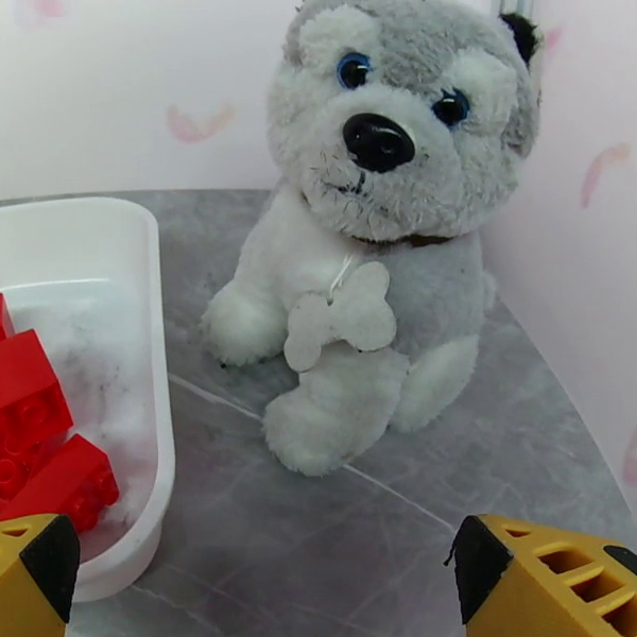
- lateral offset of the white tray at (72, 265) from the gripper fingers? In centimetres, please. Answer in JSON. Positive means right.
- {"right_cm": -13.5}
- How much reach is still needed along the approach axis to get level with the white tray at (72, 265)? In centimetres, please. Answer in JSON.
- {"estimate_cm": 22.2}
